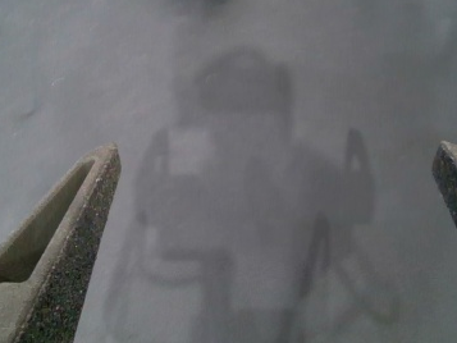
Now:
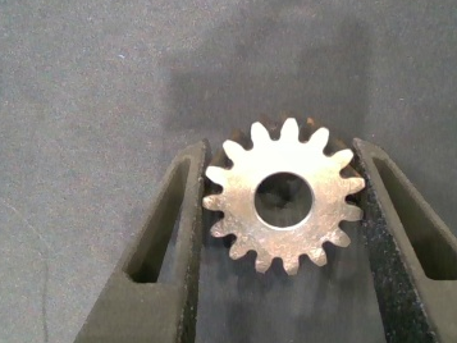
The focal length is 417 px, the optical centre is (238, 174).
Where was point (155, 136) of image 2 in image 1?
out of view
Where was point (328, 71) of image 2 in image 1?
out of view
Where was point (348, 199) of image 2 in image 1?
out of view
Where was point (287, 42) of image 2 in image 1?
out of view
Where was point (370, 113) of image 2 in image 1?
out of view
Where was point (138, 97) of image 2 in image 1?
out of view
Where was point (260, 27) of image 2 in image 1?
out of view
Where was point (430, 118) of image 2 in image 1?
out of view
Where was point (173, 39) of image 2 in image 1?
out of view
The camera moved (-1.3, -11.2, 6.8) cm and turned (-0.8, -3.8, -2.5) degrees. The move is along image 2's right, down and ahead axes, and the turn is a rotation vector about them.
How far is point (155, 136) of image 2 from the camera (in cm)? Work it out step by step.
Match in image 1: out of view, so can't triangulate
Estimated depth ≈ 12.9 cm
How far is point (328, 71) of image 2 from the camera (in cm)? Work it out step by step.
Match in image 1: out of view, so can't triangulate
Estimated depth ≈ 12.0 cm
